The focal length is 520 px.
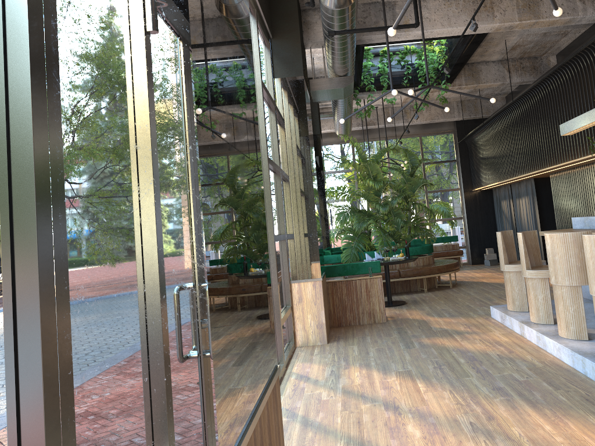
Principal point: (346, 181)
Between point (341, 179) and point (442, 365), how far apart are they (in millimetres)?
10020

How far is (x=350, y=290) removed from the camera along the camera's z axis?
7167 millimetres

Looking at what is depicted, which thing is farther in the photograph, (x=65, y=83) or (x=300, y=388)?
(x=300, y=388)

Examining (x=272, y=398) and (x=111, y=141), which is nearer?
(x=111, y=141)

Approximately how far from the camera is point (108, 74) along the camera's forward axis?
4.39 ft

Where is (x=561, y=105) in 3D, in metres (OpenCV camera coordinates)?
(3.44, -1.22, 8.26)

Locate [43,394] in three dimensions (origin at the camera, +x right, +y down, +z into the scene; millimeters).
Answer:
(-705, 496, 1203)

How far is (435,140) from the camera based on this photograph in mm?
14683

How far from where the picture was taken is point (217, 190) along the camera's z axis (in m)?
1.47

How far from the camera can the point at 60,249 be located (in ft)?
4.26

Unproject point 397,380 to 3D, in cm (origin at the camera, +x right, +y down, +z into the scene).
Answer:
(44, 172, 445)

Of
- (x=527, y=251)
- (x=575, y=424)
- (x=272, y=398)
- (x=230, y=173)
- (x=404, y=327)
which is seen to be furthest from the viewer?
(x=404, y=327)

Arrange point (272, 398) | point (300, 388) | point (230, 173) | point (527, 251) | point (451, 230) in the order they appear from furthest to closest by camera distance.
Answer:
point (451, 230) > point (527, 251) > point (300, 388) > point (272, 398) > point (230, 173)

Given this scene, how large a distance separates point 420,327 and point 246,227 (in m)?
5.18

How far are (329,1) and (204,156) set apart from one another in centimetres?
404

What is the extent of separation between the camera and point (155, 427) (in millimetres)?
1261

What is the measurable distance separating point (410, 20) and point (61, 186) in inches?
257

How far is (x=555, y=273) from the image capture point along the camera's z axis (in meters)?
4.81

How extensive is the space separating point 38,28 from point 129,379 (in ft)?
3.01

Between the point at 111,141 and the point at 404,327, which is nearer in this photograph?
the point at 111,141

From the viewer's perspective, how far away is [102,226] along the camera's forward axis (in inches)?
51.3

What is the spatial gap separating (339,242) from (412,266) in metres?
4.59

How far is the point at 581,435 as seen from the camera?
3.06 metres
